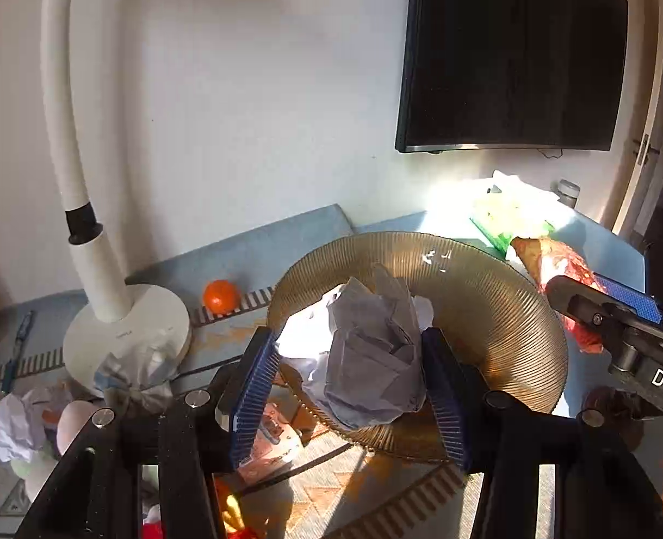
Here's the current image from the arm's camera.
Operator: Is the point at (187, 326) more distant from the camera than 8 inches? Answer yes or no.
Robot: Yes.
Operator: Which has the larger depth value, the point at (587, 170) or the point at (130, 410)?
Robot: The point at (587, 170).
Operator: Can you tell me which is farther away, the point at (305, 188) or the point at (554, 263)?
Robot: The point at (305, 188).
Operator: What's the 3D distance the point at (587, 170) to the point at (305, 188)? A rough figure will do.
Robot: 48 inches.
